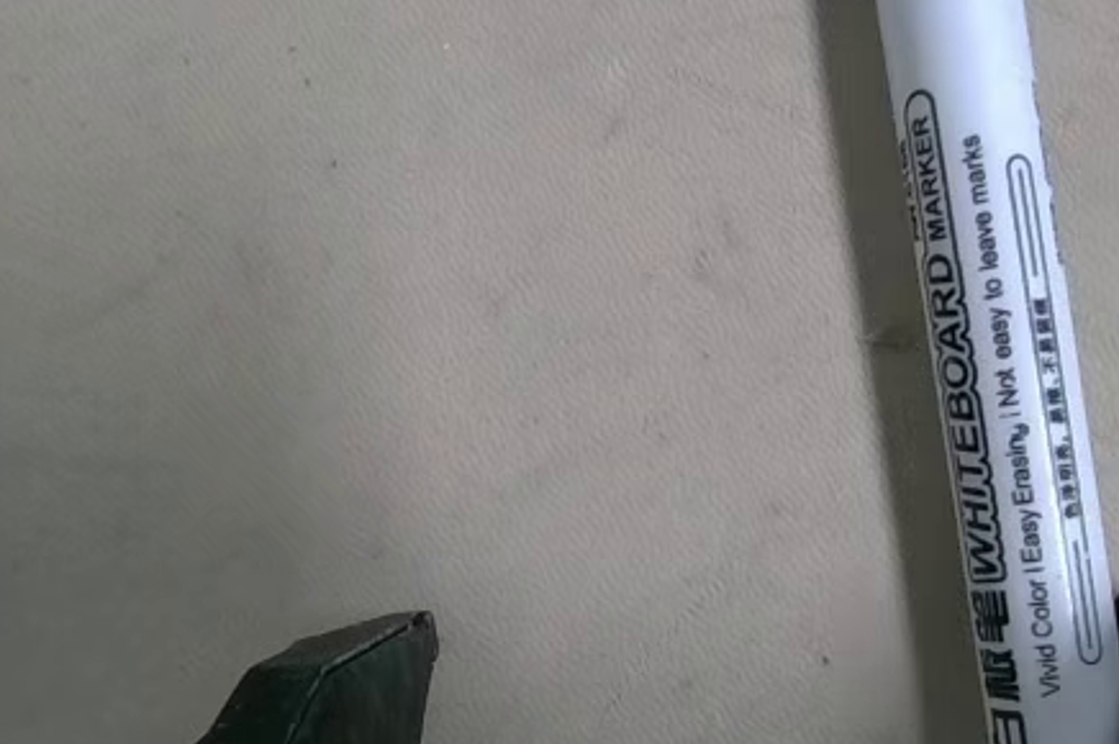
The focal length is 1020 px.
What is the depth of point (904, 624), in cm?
10.8
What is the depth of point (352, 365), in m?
0.108
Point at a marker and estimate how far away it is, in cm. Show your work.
Location: (1009, 491)
Endpoints: (955, 511), (1097, 489)
Apparent span = sqrt((1097 - 955)^2 + (511 - 489)^2) = 144 px
Real span ≈ 1.3 cm
Distance = focal length * real span / apparent span = 1020 * 1.3 / 144 = 9.2 cm
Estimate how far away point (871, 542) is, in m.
0.108
